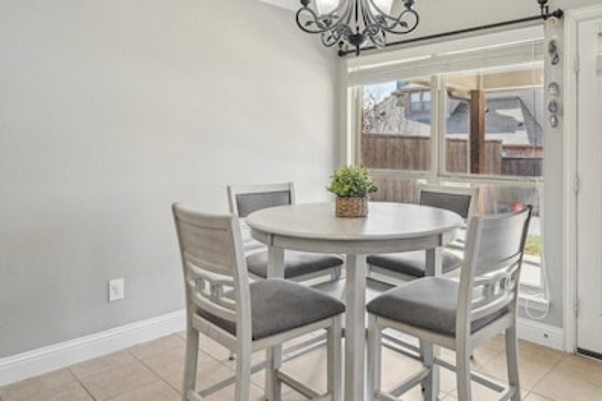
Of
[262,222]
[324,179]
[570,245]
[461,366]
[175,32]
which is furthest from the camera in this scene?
[324,179]

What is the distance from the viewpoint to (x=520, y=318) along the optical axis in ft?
9.27

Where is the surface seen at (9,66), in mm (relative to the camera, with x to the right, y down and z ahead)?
(-1430, -687, 2505)

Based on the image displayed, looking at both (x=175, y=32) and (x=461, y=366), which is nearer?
(x=461, y=366)

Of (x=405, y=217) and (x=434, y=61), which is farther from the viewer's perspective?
(x=434, y=61)

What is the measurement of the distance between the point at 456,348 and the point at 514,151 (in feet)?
5.64

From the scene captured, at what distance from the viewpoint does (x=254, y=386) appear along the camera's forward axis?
8.17 feet

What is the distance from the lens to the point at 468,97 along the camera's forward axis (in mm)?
3065

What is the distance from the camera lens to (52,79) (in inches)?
103

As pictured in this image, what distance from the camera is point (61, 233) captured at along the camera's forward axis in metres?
2.75

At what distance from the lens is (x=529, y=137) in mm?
2718

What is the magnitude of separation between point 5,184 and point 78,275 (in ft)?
2.02

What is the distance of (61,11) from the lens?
260cm

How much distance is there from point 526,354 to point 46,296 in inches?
105

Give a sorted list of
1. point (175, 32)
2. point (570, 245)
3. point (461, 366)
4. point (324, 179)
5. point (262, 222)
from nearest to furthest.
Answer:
1. point (461, 366)
2. point (262, 222)
3. point (570, 245)
4. point (175, 32)
5. point (324, 179)

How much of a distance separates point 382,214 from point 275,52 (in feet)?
6.01

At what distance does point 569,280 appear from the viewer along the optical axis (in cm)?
255

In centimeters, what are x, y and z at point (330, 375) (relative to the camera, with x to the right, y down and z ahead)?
(13, 69, 191)

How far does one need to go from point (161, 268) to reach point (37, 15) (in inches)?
62.4

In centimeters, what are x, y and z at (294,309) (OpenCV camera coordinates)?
(-1, 40, 180)

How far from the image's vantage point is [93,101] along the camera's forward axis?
109 inches

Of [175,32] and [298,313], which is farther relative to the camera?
[175,32]

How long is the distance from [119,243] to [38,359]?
26.4 inches
